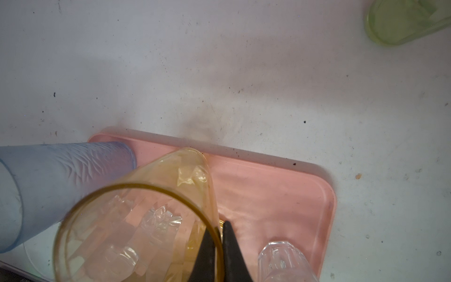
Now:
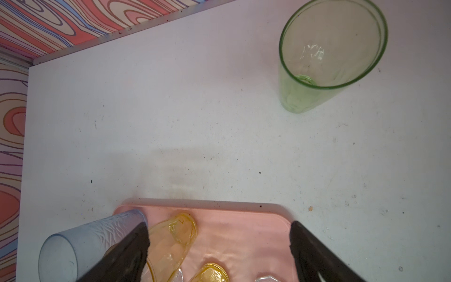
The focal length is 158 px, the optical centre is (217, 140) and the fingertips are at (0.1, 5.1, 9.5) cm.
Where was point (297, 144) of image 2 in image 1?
[368, 91]
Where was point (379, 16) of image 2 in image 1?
out of view
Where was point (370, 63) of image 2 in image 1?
out of view
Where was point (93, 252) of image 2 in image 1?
[54, 187]
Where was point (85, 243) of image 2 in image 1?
[39, 172]
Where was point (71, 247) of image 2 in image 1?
[9, 173]
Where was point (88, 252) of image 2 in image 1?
[44, 186]
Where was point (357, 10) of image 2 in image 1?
out of view
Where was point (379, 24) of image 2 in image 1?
out of view
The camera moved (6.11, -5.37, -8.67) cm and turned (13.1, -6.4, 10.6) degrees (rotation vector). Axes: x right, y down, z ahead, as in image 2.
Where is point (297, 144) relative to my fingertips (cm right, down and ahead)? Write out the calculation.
Match in image 1: (368, 91)
Lens distortion: small
Corrected for the turn = (368, 91) rotated by (-13.1, 6.4, -10.6) degrees = (384, 96)
Shift in x = 384 − 297 = 87 px
Pixels from centre = 384 − 217 = 167 px
Depth = (focal length × move right − pixels from centre × move ahead) / shift = (158 × 6.11 − 167 × (-8.67)) / 87 = (965.38 − (-1447.89)) / 87 = 2413.27 / 87 = 27.7 cm
Right of the camera = (x − centre x) × depth / focal length = (297 − 217) × 27.7 / 158 = 14.0 cm
Down from the camera = (y − centre y) × depth / focal length = (144 − 140) × 27.7 / 158 = 0.7 cm
Offset = (right, down, depth) − fingertips = (14.0, 0.7, 27.7) − (0.1, 5.1, 9.5) = (13.9, -4.4, 18.2) cm
Between the fingers? no
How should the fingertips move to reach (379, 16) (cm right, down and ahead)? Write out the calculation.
Match in image 1: out of view, so can't triangulate
Depth ≈ 13.4 cm
Right of the camera ≈ 13.8 cm
Down from the camera ≈ -9.8 cm
Offset = (right, down, depth) − fingertips = (13.8, -9.8, 13.4) − (0.1, 5.1, 9.5) = (13.7, -14.9, 3.9) cm
Between the fingers? no
